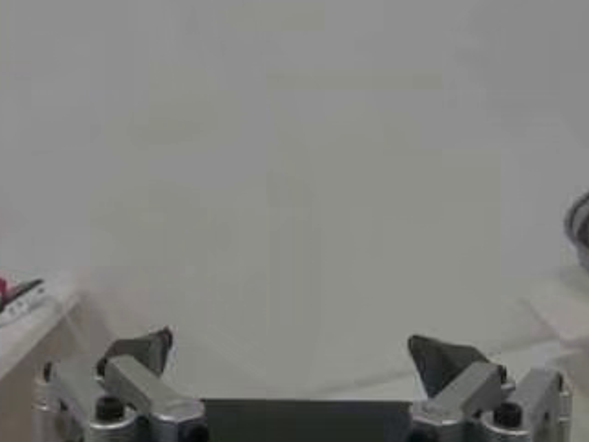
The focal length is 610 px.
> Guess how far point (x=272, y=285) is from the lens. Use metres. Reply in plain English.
Relative to the camera, point (x=272, y=285) sits at a depth of 0.688 metres.
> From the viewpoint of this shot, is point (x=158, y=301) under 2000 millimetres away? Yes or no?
Yes
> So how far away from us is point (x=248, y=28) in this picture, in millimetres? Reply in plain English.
The z-distance from the camera to point (x=248, y=28) is 626 millimetres.
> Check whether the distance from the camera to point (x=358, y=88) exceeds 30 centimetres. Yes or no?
Yes
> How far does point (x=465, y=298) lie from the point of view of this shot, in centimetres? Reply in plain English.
The z-distance from the camera to point (x=465, y=298) is 68.3 centimetres.
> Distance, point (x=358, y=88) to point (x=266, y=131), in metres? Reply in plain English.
A straight line from point (x=358, y=88) to point (x=266, y=131) would be 0.107 metres long.
